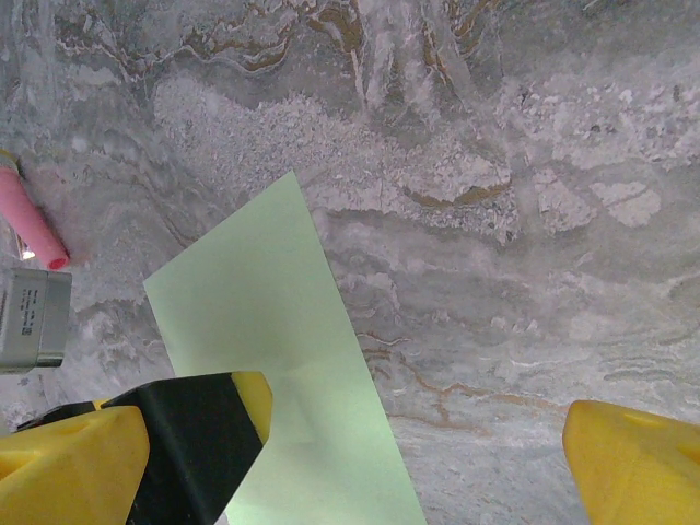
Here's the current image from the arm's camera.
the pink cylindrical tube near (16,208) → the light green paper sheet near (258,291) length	36.0 cm
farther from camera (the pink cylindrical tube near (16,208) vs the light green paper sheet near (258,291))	the pink cylindrical tube
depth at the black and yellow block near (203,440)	16.8 cm
